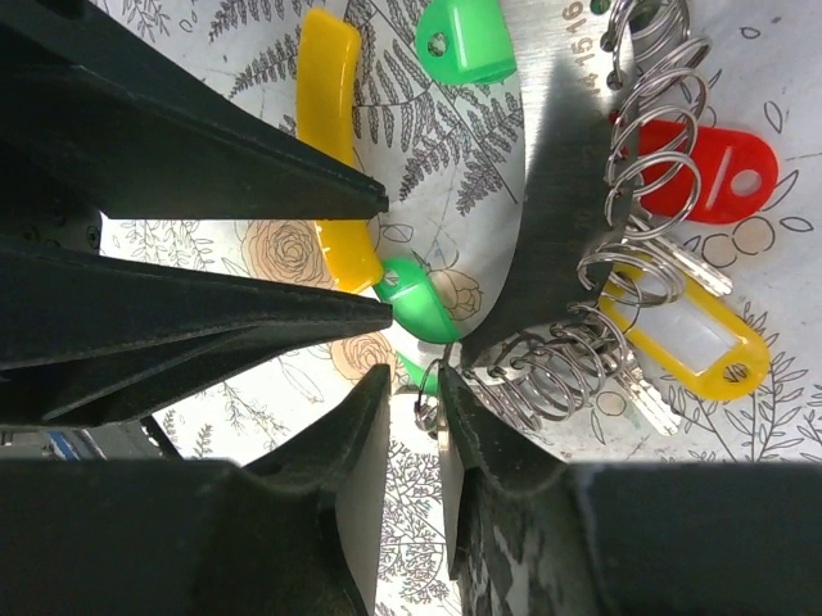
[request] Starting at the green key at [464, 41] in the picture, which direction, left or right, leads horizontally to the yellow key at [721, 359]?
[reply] right
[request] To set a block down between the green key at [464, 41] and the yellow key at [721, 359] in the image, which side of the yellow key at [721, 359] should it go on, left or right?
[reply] left
